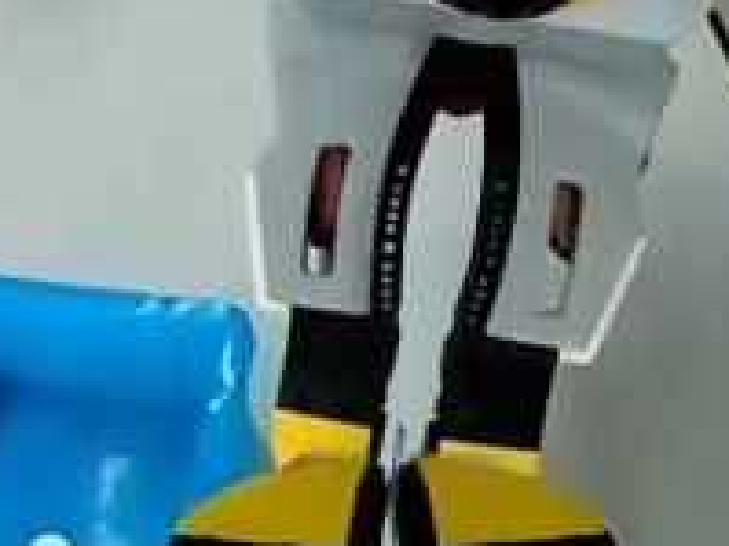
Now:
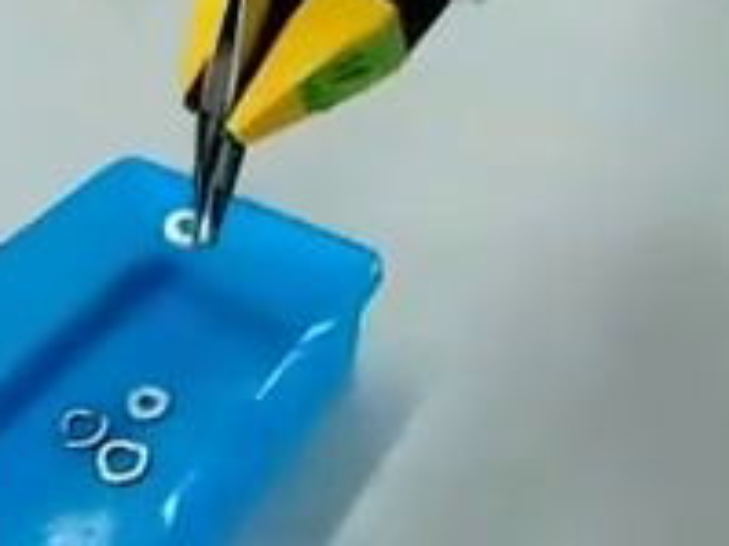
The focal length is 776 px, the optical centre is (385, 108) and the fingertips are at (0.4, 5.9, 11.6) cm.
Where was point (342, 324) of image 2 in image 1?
[234, 392]
